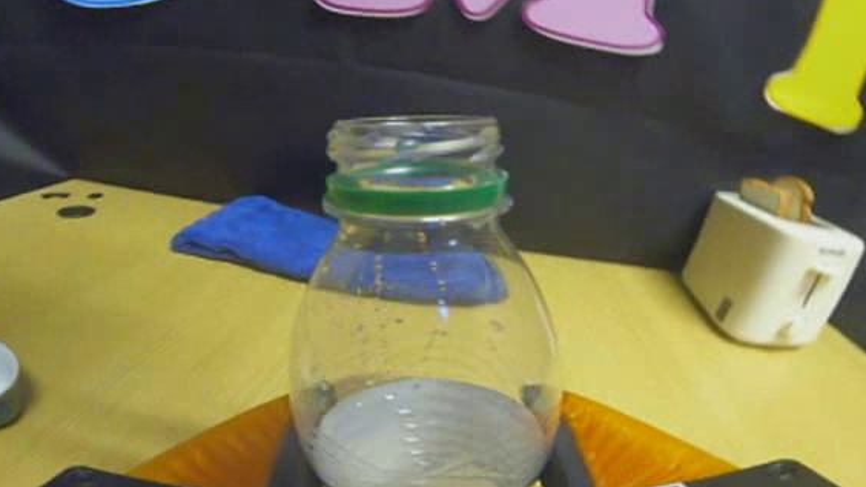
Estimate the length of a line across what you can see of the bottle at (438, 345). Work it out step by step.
Real span ≈ 6.1 cm
Edges: (294, 345), (555, 345)
Span in the image = 555 - 294 = 261 px
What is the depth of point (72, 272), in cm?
43.2
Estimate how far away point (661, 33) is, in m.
0.486
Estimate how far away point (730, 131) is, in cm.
52.6
